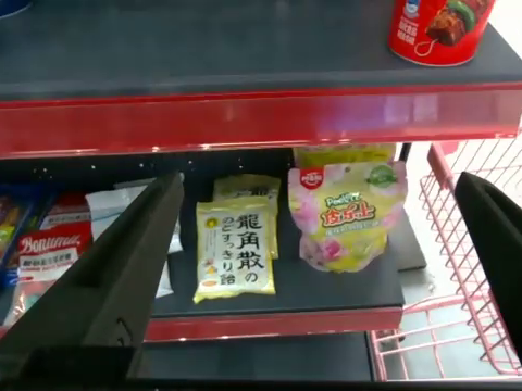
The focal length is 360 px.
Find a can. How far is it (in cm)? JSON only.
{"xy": [437, 26], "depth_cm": 23.2}
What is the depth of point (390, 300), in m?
0.572
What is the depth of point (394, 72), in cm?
24.4
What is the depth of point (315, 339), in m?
0.914
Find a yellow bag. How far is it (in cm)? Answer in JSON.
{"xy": [234, 260], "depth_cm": 59.7}
